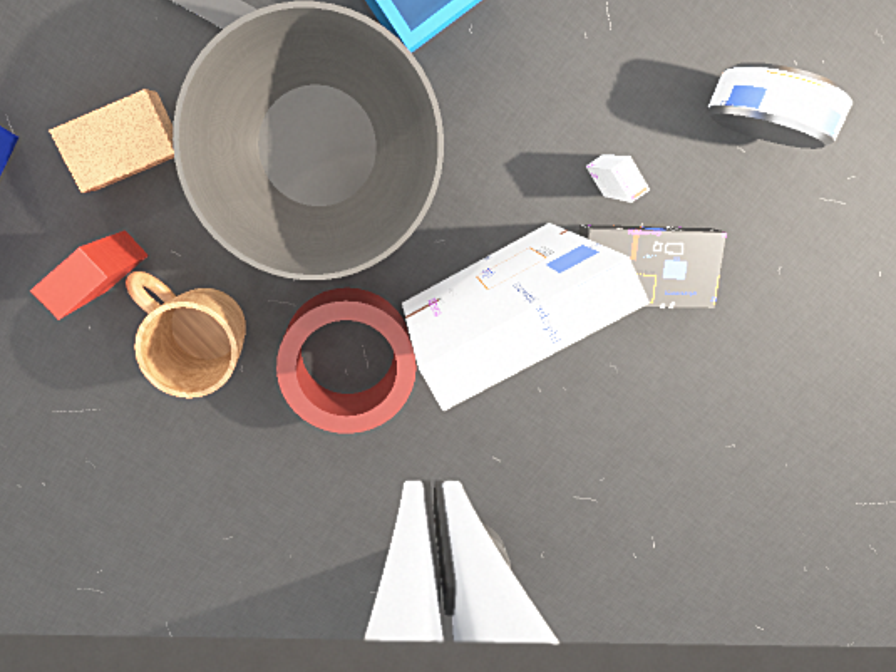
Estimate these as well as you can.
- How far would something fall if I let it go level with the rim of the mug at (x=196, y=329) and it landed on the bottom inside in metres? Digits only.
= 0.06
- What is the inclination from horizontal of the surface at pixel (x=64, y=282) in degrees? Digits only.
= 0
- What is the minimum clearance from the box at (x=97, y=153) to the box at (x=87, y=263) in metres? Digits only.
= 0.03
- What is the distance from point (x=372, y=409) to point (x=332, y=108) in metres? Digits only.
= 0.23
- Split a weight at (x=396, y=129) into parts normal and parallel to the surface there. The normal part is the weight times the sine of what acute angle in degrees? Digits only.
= 42
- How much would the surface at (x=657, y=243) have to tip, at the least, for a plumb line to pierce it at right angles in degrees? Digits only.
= 0
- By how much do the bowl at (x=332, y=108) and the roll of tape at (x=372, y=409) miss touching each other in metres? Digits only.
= 0.03
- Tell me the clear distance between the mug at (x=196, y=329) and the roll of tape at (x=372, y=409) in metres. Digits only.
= 0.03
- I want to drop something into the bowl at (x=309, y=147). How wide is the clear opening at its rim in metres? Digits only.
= 0.16
